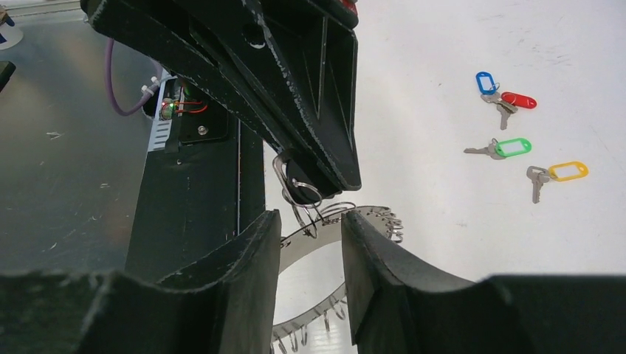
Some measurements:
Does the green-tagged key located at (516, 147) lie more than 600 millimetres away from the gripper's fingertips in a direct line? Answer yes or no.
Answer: No.
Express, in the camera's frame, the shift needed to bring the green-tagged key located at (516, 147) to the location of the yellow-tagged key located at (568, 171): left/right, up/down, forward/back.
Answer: 53 millimetres to the right, 33 millimetres down, 21 millimetres back.
